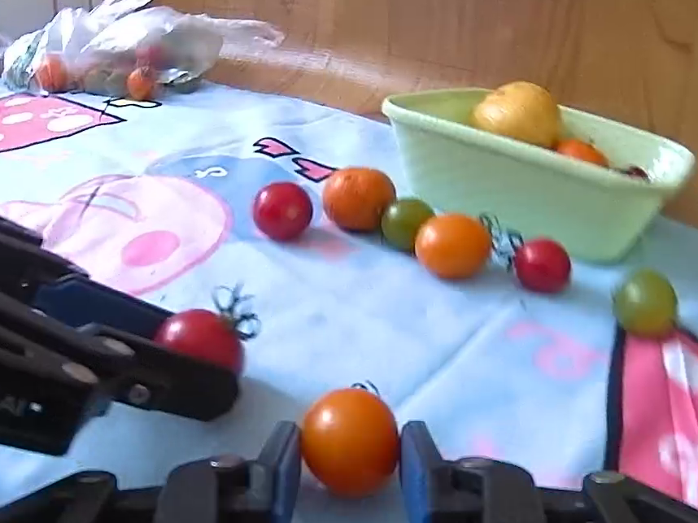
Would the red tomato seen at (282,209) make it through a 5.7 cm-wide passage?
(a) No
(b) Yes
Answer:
(b) Yes
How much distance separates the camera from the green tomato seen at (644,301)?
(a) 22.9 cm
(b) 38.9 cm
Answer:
(a) 22.9 cm
